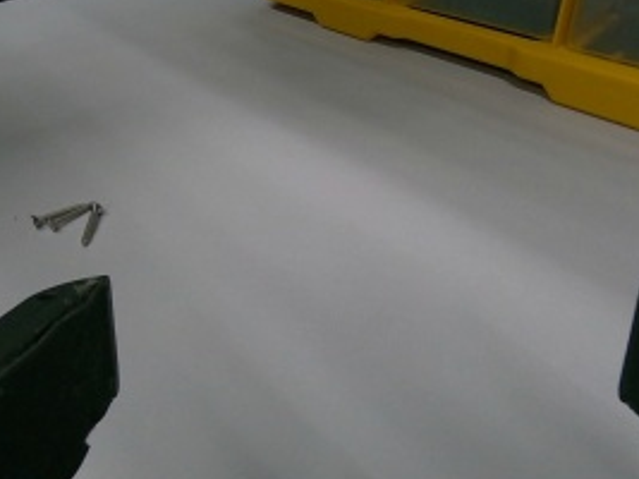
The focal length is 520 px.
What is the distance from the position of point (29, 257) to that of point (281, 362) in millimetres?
134

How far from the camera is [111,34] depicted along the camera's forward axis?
0.431 meters

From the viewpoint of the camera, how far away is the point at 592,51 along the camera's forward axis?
0.905ft

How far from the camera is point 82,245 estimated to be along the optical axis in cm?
23.8

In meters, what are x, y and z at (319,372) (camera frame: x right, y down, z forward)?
(0.000, 0.045, 0.177)

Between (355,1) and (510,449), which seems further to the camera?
(355,1)

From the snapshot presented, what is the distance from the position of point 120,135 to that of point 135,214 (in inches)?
3.22

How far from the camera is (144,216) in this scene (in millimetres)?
249

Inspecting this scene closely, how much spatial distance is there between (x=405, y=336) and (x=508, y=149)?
0.129 metres

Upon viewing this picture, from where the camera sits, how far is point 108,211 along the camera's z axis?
0.254 meters

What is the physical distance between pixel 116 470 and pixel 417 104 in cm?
24.2

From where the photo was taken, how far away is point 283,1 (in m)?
0.421

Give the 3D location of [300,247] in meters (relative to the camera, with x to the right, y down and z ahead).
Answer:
(-0.008, 0.004, 0.224)

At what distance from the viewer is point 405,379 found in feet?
0.563

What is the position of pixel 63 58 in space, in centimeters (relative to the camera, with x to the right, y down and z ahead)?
(-19.8, -14.0, 40.3)

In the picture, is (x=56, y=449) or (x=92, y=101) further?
(x=92, y=101)

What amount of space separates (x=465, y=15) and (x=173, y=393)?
279 mm

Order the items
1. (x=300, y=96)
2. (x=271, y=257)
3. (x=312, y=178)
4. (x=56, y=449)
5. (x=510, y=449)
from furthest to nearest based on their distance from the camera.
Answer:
(x=300, y=96) → (x=312, y=178) → (x=271, y=257) → (x=510, y=449) → (x=56, y=449)

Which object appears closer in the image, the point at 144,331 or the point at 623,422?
the point at 623,422

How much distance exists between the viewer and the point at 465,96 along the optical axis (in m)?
0.306

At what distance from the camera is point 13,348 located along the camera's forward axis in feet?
0.206

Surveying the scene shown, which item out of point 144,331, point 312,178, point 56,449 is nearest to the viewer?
point 56,449

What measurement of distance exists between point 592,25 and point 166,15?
1.119 ft
